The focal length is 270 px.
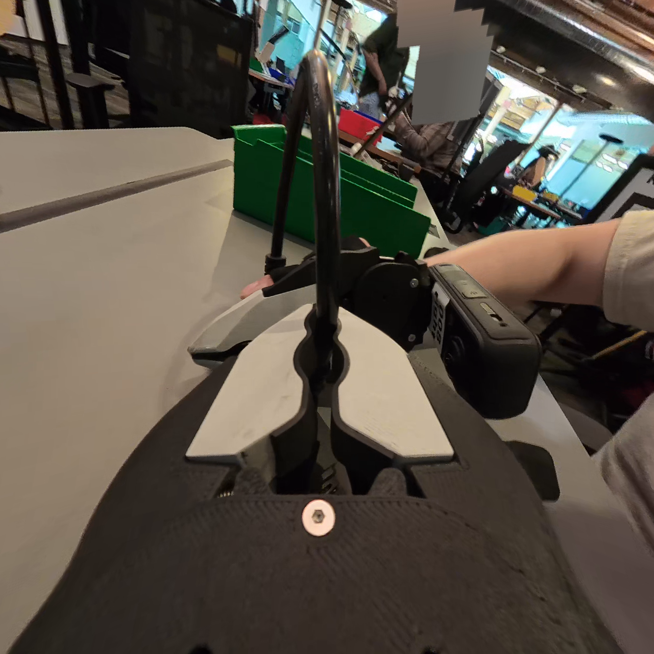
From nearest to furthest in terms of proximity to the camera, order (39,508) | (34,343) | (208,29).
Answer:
1. (39,508)
2. (34,343)
3. (208,29)

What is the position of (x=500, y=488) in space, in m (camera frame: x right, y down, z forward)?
(0.037, 0.034, 0.058)

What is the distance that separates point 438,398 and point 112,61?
10.076ft

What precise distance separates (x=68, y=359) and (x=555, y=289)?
0.467m

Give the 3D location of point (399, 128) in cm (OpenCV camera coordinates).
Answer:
(47.6, -130.0, 179.8)

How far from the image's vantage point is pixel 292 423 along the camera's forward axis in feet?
0.233

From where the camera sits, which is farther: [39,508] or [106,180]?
[106,180]

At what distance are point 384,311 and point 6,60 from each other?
2587mm

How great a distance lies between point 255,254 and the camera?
0.342 metres

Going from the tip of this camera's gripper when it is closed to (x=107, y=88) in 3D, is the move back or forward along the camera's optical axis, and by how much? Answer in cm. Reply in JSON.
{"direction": "forward", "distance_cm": 90.1}

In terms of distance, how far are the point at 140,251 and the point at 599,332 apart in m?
2.701

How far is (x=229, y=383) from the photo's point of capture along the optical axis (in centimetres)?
8.4

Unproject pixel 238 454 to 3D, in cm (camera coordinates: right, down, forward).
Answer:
(-2.1, 3.0, 6.4)

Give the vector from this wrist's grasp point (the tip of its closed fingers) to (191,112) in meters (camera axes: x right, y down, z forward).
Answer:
(-0.621, -0.972, 1.113)

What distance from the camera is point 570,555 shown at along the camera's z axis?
193 millimetres

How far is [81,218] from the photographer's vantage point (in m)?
0.273

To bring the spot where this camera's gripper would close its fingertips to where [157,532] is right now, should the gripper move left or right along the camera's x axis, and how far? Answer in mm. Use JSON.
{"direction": "left", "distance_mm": 29}

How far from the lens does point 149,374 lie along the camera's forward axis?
0.597ft

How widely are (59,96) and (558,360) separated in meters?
3.331

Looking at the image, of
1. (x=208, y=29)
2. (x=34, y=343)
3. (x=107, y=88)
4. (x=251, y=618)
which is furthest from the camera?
(x=208, y=29)

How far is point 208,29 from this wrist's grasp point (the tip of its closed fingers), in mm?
1661

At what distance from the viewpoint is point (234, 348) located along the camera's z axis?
0.544 ft

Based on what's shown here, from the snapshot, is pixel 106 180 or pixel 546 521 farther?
pixel 106 180

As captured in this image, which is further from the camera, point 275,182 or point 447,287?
point 275,182

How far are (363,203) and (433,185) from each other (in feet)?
5.761

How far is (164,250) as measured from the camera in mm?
284

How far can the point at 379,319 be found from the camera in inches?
7.02
